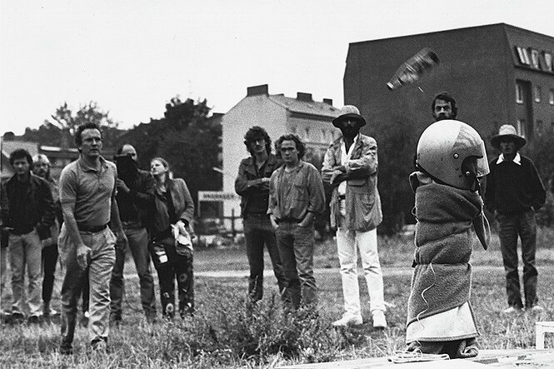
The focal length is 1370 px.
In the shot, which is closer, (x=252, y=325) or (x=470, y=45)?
(x=252, y=325)

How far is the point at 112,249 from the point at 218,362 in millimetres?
2427

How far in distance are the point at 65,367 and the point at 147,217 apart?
15.9 feet

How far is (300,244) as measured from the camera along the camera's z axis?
1352 cm

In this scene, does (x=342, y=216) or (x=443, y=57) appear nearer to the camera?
(x=342, y=216)

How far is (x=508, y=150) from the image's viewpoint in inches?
577

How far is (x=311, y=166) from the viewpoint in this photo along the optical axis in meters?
13.8

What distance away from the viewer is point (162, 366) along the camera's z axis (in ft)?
32.8

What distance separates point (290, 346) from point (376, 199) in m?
2.93

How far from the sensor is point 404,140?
4149 cm

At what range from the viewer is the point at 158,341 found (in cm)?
1138

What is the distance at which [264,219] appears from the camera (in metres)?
14.6

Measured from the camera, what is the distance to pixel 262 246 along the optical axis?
1494cm

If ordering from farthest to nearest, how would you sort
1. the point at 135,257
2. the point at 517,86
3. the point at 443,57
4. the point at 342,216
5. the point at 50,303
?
the point at 517,86 → the point at 443,57 → the point at 50,303 → the point at 135,257 → the point at 342,216

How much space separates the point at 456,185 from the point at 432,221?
0.69ft

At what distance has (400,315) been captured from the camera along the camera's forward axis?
543 inches

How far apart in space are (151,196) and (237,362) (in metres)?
5.48

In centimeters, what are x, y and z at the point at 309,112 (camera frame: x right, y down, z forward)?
(78, -173, 3286)

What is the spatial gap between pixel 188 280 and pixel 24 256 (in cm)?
277

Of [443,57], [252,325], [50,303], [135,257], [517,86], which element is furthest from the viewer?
[517,86]

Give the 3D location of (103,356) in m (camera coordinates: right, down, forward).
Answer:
(-1.39, 1.38, 11.05)

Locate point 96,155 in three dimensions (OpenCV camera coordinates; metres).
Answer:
(-1.58, -0.26, 12.04)

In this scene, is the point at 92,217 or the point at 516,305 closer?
the point at 92,217
